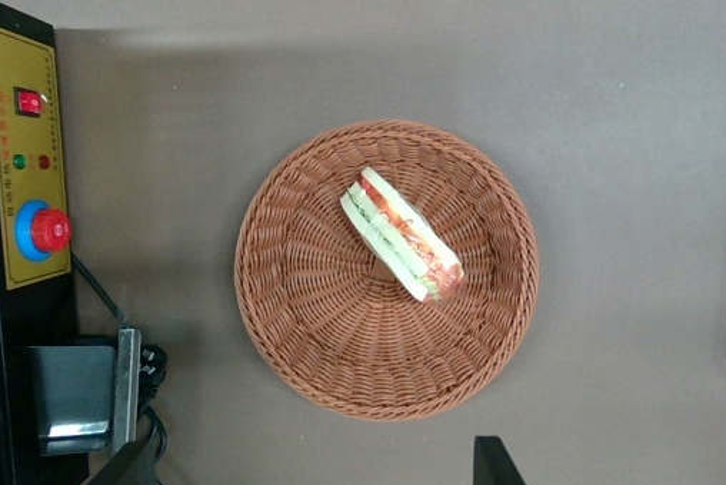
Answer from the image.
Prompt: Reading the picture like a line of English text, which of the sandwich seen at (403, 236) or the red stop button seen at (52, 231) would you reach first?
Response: the red stop button

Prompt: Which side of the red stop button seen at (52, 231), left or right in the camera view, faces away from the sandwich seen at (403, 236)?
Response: left

